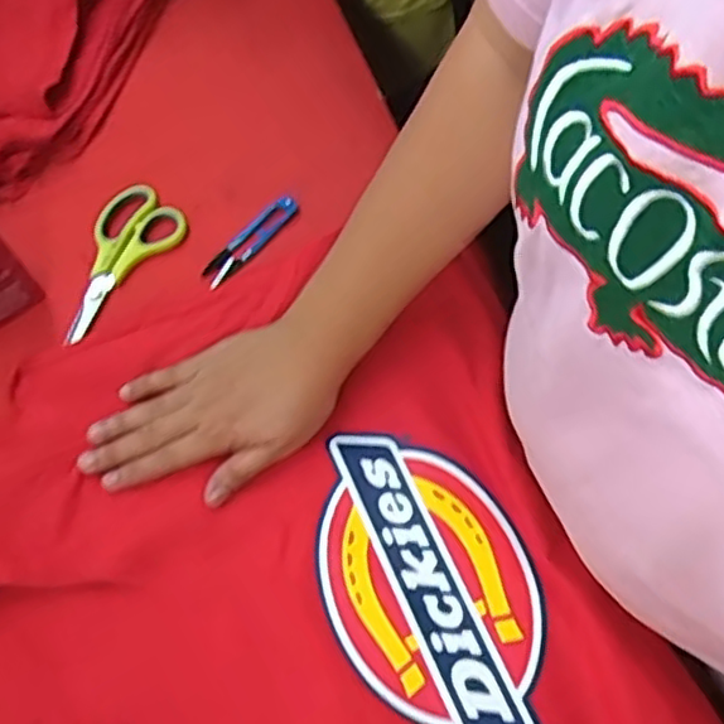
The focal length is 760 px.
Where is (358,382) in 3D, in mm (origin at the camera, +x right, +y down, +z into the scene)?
(-2, 15, 552)

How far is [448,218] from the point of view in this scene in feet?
1.597

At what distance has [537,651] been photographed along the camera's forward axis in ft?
1.565

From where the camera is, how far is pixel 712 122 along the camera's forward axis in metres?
0.215

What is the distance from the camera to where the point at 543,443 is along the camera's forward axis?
1.429 feet

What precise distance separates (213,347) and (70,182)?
0.255 meters

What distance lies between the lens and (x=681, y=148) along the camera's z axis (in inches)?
8.80

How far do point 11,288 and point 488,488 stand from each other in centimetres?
39.9

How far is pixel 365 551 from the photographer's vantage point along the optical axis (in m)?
0.514

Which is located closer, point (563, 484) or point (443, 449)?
point (563, 484)

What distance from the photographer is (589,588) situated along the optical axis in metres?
0.483

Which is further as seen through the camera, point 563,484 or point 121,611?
point 121,611

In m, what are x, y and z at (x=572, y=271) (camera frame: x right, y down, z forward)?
(0.079, -0.034, 0.287)

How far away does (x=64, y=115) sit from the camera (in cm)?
69.0

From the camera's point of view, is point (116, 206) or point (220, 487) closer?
point (220, 487)

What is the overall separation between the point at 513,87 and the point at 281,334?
21.8 centimetres

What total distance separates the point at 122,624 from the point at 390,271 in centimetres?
28.9

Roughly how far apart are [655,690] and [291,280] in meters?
0.373

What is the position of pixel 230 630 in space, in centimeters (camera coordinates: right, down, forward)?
(-8.5, 17.4, 49.5)

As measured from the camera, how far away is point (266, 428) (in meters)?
0.525

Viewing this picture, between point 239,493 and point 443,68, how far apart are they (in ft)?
1.021

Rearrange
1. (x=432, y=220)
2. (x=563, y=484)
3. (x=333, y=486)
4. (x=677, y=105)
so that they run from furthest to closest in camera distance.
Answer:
(x=333, y=486) → (x=432, y=220) → (x=563, y=484) → (x=677, y=105)

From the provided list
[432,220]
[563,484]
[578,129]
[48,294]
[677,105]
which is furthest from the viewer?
[48,294]
